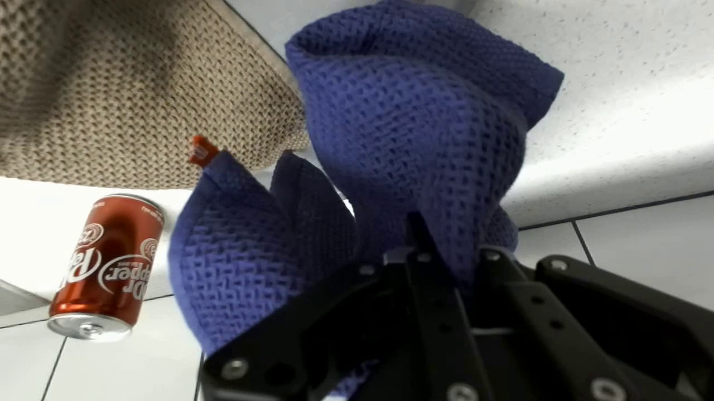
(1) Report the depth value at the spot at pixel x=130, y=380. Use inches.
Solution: 18.3 in
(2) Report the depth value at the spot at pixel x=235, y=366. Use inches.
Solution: 3.3 in
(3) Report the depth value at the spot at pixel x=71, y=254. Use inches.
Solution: 16.1 in
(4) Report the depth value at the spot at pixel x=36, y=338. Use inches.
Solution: 20.8 in
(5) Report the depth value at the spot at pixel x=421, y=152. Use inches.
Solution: 5.5 in
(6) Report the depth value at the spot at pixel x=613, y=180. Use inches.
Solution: 14.2 in
